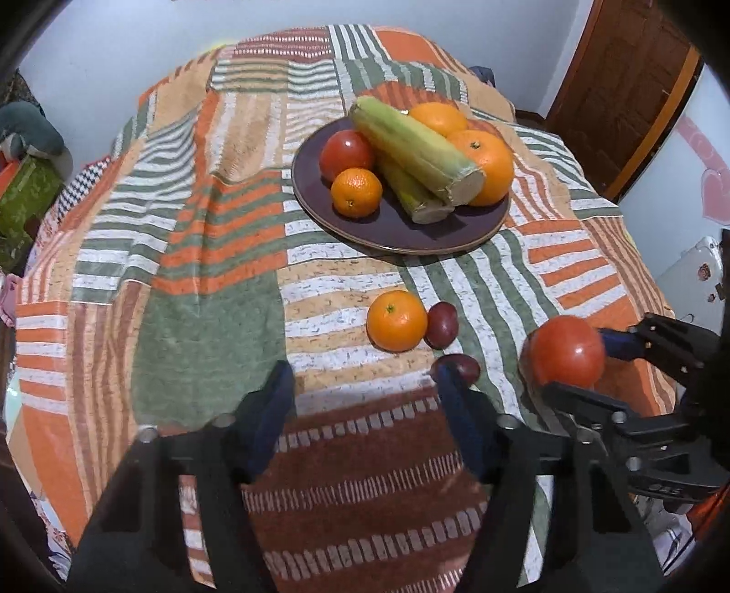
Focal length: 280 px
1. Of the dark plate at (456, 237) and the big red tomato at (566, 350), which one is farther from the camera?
The dark plate
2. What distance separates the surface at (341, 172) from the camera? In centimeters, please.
19.8 cm
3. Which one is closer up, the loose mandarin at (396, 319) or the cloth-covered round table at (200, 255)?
The loose mandarin
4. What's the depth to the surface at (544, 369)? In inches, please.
5.0 in
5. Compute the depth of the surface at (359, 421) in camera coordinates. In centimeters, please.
13.4 cm
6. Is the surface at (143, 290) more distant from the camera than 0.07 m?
Yes
